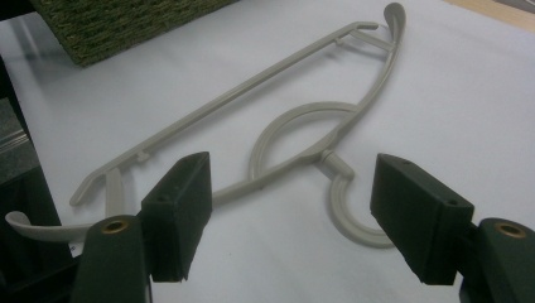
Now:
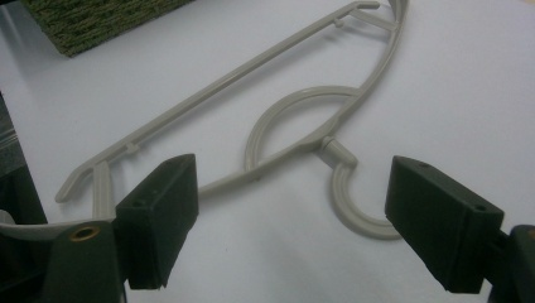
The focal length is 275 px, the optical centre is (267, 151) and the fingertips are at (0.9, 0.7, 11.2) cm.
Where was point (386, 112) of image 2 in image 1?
[382, 128]
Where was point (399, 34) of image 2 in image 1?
[396, 54]
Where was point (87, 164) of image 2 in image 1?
[101, 170]
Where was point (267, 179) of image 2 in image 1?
[270, 188]
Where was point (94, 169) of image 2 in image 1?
[106, 175]
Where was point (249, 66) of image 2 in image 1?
[254, 80]
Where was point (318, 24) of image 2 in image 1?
[321, 42]
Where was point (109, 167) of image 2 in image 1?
[120, 173]
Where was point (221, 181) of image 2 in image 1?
[226, 189]
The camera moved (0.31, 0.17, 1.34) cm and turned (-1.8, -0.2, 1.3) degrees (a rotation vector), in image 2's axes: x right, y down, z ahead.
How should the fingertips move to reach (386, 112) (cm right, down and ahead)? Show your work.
Same point in image 1: (382, 128)
Lens distortion: small
Without the rotation = (382, 128) rotated by (1.8, 0.2, -1.3) degrees = (383, 117)
Shift in y = 117 - 112 = 5 px, too small to triangulate
Estimated depth ≈ 22.8 cm
Right of the camera = (x - centre x) * depth / focal length = (386 - 267) * 22.8 / 275 = 9.9 cm
Down from the camera = (y - centre y) * depth / focal length = (112 - 151) * 22.8 / 275 = -3.2 cm
From the fingertips = (right, down, depth) - fingertips = (9.9, -3.2, 22.8) - (0.9, 0.7, 11.2) = (9.0, -3.9, 11.6) cm
Would closing now pinch that exact spot? no
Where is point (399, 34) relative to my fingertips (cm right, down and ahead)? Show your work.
Same point in image 1: (396, 54)
Lens distortion: small
Without the rotation = (396, 54) rotated by (1.8, 0.2, -1.3) degrees = (396, 41)
Shift in y = 41 - 34 = 7 px, too small to triangulate
Estimated depth ≈ 27.1 cm
Right of the camera = (x - centre x) * depth / focal length = (399 - 267) * 27.1 / 275 = 13.0 cm
Down from the camera = (y - centre y) * depth / focal length = (34 - 151) * 27.1 / 275 = -11.5 cm
From the fingertips = (right, down, depth) - fingertips = (13.0, -11.5, 27.1) - (0.9, 0.7, 11.2) = (12.1, -12.2, 15.9) cm
Would closing now pinch that exact spot? no
